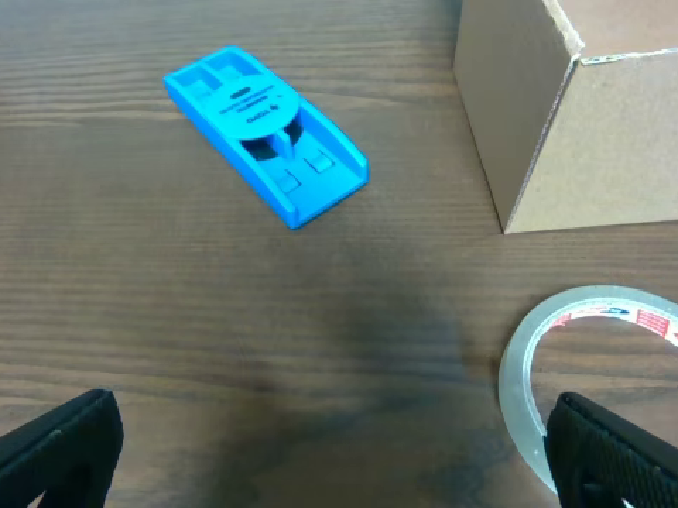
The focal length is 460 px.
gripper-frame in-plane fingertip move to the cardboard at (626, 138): Right 11.5 centimetres / up 3.5 centimetres
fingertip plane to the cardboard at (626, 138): 10.7 centimetres
